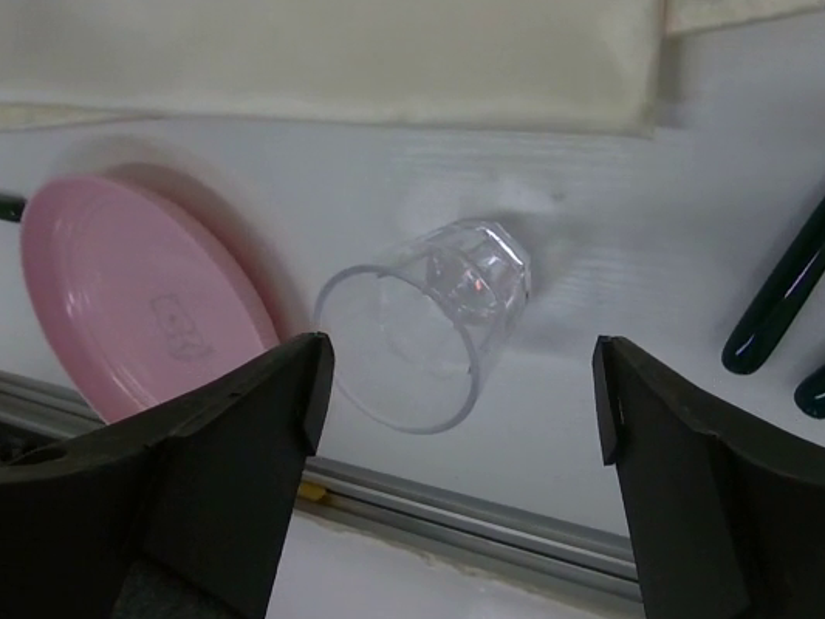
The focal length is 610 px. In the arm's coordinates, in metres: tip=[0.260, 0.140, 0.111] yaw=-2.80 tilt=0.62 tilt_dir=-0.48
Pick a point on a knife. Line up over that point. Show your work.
Knife: at (819, 268)
Where the gripper would land: (586, 224)
Offset right in the picture ~ 0.080 m
Offset up in the picture ~ 0.001 m
Picture right, in the arm's axes = (cos(yaw), sin(yaw)) = (cos(-2.80), sin(-2.80)) = (-0.942, -0.335)
Picture up, in the arm's axes = (-sin(yaw), cos(yaw)) = (0.335, -0.942)
Move = offset right * picture right + offset up * picture up = 0.080 * (-0.942, -0.335) + 0.001 * (0.335, -0.942) = (-0.075, -0.028) m
Goal = tip + move = (0.260, 0.140) + (-0.075, -0.028) = (0.185, 0.112) m
Length of the move = sqrt((-0.075)**2 + (-0.028)**2) = 0.080 m
Lined up before moving (within 0.02 m)? 0.080 >= 0.02, so no
